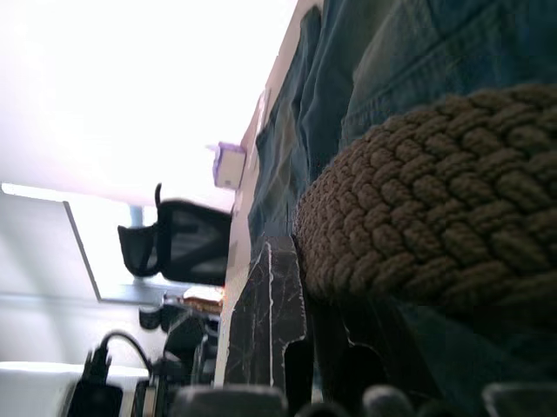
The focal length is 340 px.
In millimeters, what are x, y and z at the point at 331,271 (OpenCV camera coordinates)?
(9, 12, 62)

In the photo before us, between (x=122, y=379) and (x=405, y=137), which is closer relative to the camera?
(x=405, y=137)

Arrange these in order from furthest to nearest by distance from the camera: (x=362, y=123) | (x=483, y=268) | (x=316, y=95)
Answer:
(x=316, y=95)
(x=362, y=123)
(x=483, y=268)

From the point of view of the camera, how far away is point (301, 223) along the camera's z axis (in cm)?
8.0

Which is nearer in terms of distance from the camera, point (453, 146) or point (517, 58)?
point (453, 146)

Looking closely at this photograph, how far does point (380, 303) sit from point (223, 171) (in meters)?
0.802

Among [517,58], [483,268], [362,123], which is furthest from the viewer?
[362,123]

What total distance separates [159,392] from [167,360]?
2.4cm

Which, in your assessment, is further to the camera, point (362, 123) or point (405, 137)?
point (362, 123)

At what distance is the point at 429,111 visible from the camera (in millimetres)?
62

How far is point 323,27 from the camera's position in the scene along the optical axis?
38.4cm

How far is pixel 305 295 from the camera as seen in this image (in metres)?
0.064

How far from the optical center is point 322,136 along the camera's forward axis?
0.992 feet

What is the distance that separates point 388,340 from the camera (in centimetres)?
6.1

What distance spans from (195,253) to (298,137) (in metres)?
0.988

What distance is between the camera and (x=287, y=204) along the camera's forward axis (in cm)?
39.5

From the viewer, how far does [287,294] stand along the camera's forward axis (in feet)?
0.210

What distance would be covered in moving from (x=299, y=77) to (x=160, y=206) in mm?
800

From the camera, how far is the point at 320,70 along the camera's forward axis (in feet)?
1.049

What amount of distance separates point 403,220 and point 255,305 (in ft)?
0.103

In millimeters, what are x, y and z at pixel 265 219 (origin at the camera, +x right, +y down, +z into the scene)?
(-18, 20, 488)

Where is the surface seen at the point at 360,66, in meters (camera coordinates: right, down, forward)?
(0.061, -0.103, 0.254)

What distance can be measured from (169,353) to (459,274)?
0.275 meters
